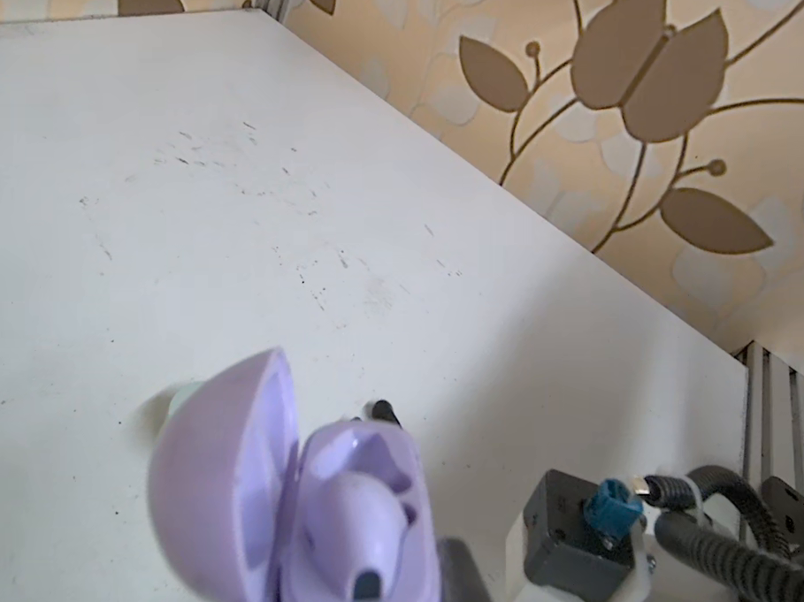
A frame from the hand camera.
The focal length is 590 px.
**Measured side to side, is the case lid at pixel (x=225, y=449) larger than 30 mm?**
No

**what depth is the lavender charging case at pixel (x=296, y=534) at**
Around 76 mm

